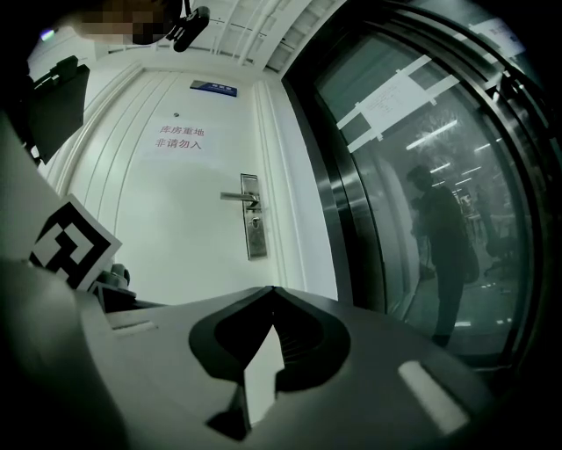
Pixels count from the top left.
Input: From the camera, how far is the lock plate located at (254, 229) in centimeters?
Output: about 46.1 centimeters
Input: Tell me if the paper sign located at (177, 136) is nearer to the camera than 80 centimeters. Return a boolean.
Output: true
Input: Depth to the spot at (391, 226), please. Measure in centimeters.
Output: about 46.9 centimeters
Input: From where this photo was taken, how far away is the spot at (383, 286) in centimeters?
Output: about 47.8 centimeters
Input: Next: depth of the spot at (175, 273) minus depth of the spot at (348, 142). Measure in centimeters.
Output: about -30.1 centimeters
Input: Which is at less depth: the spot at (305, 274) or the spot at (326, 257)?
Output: the spot at (305, 274)
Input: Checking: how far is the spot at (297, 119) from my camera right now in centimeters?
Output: about 77.2 centimeters
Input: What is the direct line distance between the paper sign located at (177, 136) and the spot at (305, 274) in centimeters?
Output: about 74.0 centimeters
